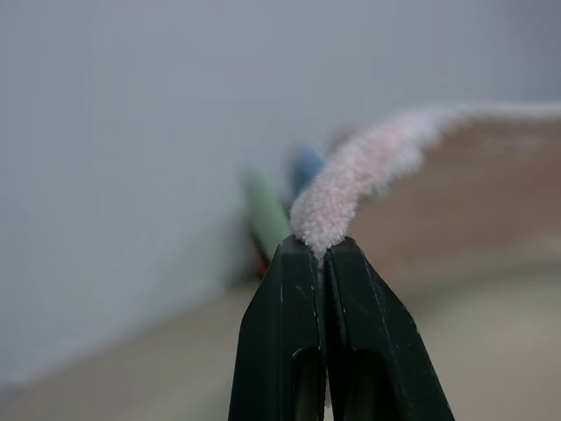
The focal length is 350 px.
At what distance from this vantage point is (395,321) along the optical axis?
6.5 cm

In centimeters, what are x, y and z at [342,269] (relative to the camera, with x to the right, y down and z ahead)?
(1.3, 1.2, 7.4)

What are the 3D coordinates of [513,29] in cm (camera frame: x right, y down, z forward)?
(57.4, -45.2, 84.5)

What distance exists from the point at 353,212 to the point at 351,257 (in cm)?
1.7

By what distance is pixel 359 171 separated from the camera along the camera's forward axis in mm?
92

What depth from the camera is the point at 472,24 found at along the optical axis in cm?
82.4

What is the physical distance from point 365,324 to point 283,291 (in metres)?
0.017

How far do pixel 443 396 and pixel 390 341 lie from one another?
0.037 ft

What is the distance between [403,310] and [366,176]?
3.8 cm

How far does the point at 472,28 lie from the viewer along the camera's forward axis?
32.50 inches

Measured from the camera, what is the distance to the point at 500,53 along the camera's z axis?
0.848 m

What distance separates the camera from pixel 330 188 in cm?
9.0

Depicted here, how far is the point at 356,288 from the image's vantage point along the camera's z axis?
0.070 metres

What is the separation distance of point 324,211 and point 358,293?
24mm

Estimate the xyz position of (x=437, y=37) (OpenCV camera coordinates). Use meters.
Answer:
(0.373, -0.416, 0.814)

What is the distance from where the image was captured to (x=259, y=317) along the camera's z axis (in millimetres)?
66

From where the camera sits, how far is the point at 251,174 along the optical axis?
1.545 feet

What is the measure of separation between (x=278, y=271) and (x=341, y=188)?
0.096 feet
